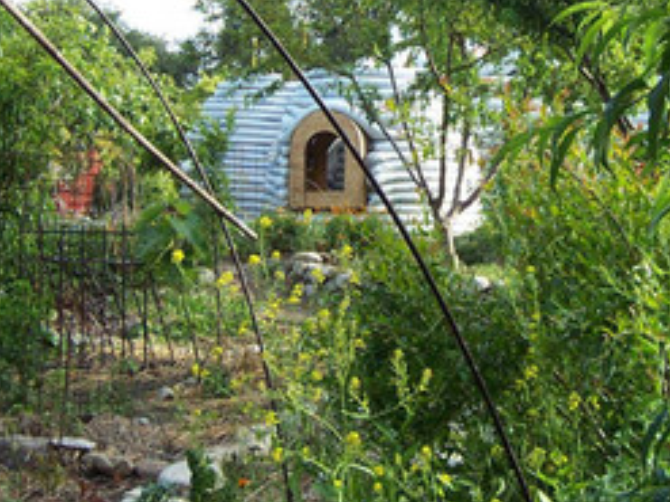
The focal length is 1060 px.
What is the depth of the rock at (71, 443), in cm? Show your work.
Edge pixels: (50, 440), (97, 447)
True span ≈ 22.4 cm
Span in the image = √((97 - 50)² + (447 - 440)²) = 48 px
Distance from the camera = focal length · true span / span in the image = 1060 · 22.4 / 48 = 494.7 cm
